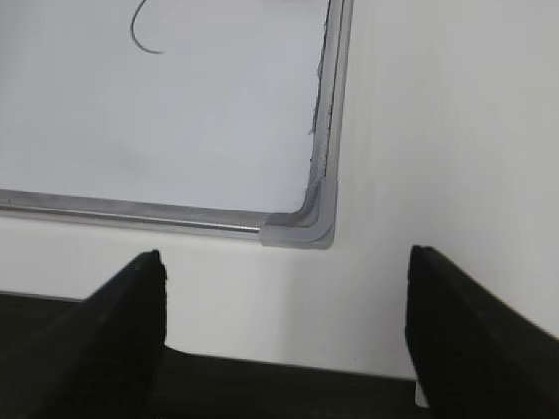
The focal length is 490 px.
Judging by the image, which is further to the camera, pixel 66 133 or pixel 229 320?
pixel 66 133

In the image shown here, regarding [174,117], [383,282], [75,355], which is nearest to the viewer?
[75,355]

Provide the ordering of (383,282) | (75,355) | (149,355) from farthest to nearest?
1. (383,282)
2. (149,355)
3. (75,355)

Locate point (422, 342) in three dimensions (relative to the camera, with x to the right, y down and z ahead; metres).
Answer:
(0.031, 0.029, 0.108)

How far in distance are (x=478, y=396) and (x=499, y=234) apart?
26.2 cm

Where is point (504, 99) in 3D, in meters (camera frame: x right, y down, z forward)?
(0.164, -0.080, 0.352)

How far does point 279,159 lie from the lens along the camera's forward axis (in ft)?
1.134

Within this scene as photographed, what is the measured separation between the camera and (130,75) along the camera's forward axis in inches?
15.19

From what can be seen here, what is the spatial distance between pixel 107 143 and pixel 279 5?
0.178 metres

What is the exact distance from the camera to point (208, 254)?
13.19 inches

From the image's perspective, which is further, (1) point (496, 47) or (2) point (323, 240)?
(1) point (496, 47)

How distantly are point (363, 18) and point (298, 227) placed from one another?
19.2 cm

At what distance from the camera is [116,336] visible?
9.3cm

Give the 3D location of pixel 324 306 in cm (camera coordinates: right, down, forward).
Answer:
(2.9, 6.2, 31.4)

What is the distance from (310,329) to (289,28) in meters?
0.233

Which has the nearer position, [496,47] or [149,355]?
[149,355]

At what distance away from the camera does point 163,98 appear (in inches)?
14.75

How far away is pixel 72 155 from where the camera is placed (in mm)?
364

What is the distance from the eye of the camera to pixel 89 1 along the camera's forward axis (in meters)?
0.419

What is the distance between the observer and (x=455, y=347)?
0.091 meters

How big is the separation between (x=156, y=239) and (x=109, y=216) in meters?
0.035

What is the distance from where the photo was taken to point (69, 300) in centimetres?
34.5

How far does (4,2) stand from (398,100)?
0.353m
